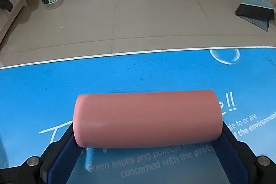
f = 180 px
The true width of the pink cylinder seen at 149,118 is 3.2 cm.
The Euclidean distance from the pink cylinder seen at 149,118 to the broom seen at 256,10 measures 131.4 cm.
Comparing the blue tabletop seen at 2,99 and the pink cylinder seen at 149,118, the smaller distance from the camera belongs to the pink cylinder.
